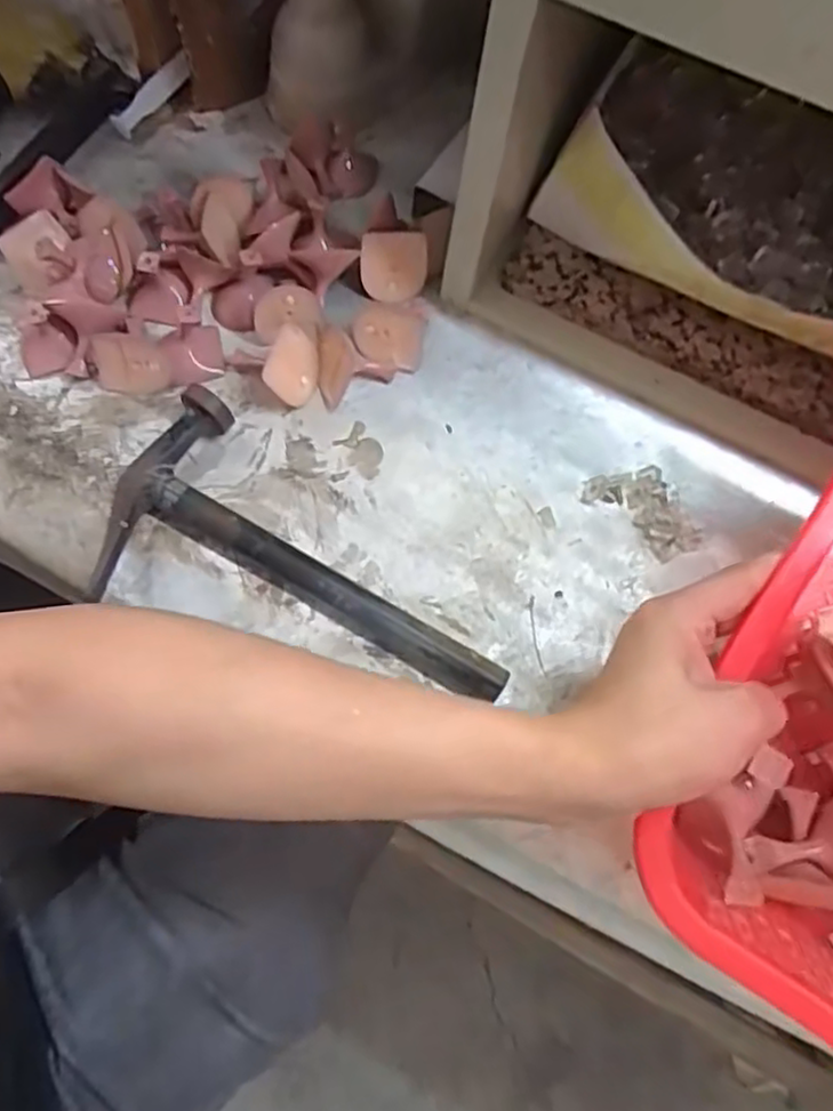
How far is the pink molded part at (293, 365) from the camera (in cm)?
50.7
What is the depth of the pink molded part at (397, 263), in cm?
53.7
